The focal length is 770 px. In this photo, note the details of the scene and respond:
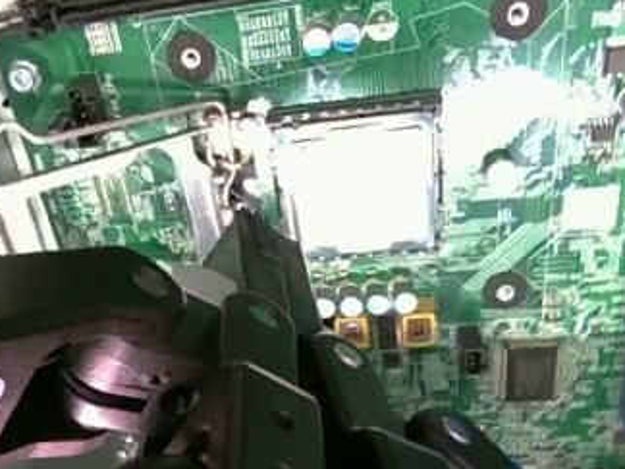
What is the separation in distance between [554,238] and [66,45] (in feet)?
0.44

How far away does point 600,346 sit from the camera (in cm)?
22.8

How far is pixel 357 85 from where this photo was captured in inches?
7.55

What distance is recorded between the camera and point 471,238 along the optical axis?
212mm

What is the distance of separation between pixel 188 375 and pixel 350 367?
1.17 inches

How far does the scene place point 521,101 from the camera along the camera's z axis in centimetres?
19.3

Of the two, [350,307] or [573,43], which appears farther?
[350,307]

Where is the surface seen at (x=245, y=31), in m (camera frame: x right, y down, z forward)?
(-0.016, -0.048, 0.185)

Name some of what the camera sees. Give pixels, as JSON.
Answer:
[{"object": "thin wire lever", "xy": [95, 130]}]

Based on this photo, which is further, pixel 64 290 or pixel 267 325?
pixel 267 325

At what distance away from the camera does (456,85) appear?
0.19 meters

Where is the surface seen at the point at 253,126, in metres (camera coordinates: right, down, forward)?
(-0.015, -0.027, 0.195)

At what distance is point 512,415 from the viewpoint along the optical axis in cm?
24.2

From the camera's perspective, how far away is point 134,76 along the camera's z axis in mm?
191

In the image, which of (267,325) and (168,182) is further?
(168,182)

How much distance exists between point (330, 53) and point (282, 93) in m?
0.01

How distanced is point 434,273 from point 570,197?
1.52 inches

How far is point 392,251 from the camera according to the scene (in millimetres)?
212
